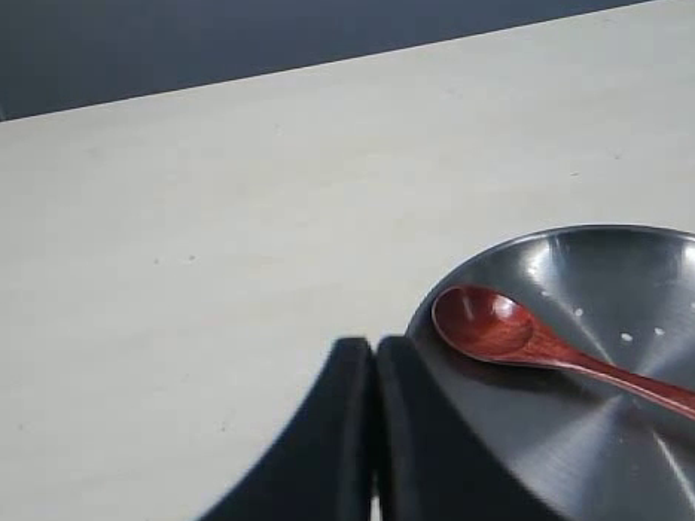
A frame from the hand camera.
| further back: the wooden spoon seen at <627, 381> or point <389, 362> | the wooden spoon seen at <627, 381> |
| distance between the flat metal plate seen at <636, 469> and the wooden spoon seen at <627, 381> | 4 centimetres |
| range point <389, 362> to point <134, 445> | 27 centimetres |
